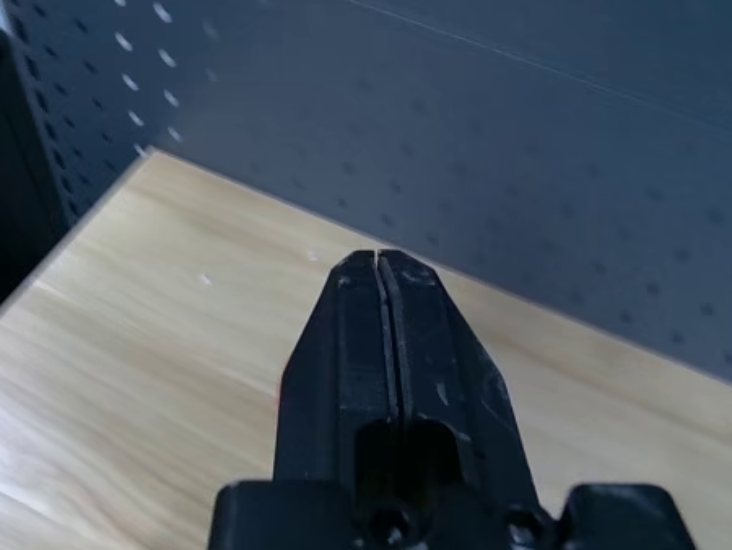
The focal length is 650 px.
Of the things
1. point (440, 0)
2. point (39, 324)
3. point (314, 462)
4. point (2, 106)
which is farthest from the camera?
point (2, 106)

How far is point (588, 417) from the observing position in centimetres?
28.2

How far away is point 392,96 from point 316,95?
0.113ft

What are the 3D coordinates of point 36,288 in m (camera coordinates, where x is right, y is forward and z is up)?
(-0.145, 0.277, -0.006)

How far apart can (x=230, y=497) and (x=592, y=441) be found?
0.798 ft

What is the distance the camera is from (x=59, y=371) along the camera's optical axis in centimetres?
25.7

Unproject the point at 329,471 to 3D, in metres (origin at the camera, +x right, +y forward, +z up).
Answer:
(-0.004, 0.075, -0.022)

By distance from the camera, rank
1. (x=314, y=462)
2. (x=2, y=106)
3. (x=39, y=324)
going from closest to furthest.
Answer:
(x=314, y=462) → (x=39, y=324) → (x=2, y=106)

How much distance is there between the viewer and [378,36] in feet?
0.76

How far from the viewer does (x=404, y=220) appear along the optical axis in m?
0.30

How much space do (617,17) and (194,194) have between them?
20.8 cm

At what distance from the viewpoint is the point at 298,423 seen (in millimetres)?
83

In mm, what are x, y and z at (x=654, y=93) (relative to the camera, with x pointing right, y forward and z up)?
(94, 212, 59)

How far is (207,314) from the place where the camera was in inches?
11.14

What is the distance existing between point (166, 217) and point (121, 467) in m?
0.12

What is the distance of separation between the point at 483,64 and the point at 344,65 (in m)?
0.06

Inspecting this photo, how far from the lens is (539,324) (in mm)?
304

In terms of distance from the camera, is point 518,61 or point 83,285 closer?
point 518,61

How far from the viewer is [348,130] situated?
0.27 meters

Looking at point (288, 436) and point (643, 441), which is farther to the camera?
point (643, 441)

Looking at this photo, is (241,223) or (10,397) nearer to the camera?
(10,397)

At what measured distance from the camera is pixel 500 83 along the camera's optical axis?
22.9 cm

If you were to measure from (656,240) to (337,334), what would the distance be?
20.1 centimetres
